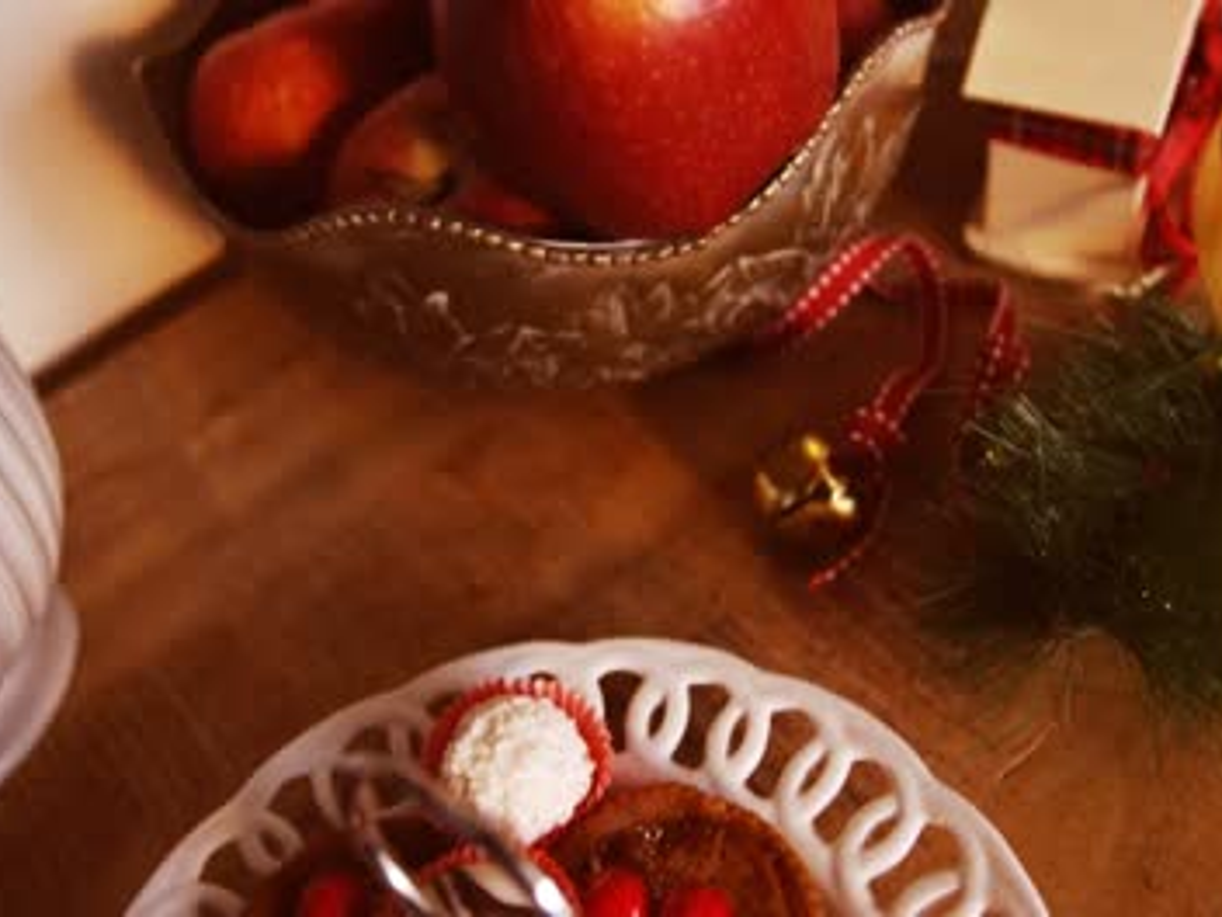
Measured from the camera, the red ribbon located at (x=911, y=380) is 0.52 meters away.
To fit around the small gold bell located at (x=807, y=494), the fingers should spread 0.02 meters.
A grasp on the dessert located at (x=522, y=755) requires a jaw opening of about 0.03 meters.
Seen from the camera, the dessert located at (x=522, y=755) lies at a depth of 0.43 meters.
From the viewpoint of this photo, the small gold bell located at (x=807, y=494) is 0.50 meters away.
